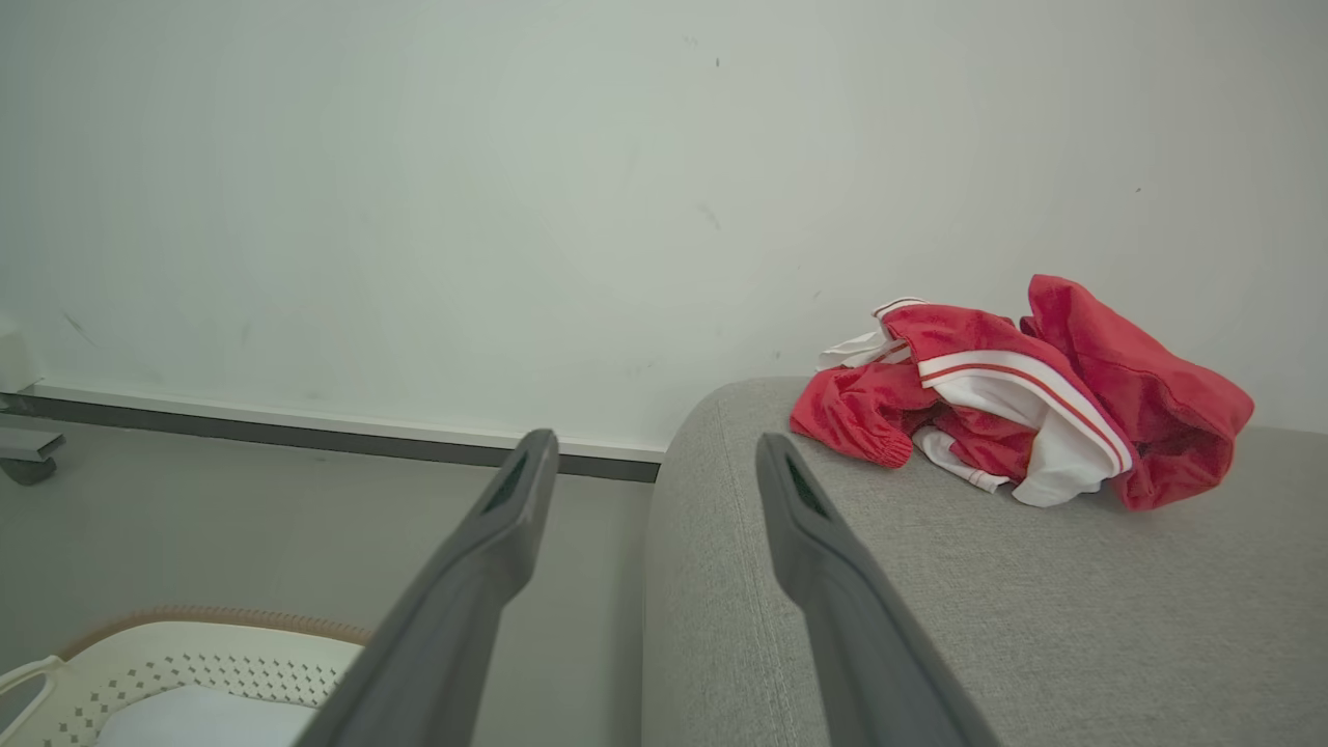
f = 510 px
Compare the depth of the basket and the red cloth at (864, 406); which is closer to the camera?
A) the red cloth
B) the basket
A) the red cloth
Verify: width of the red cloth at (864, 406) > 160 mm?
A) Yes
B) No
B) No
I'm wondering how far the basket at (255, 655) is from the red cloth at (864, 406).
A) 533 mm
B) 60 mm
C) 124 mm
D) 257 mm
A) 533 mm
